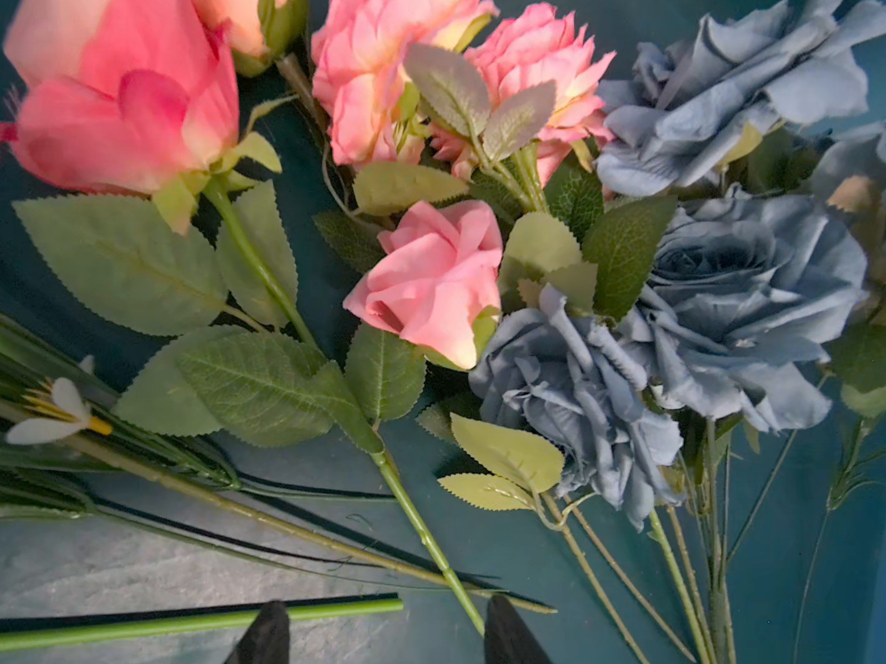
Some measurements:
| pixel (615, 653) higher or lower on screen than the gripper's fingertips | lower |
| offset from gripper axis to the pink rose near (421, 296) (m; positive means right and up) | 0.012, 0.044 |
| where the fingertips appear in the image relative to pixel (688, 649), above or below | above |
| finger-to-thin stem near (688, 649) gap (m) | 0.330 |
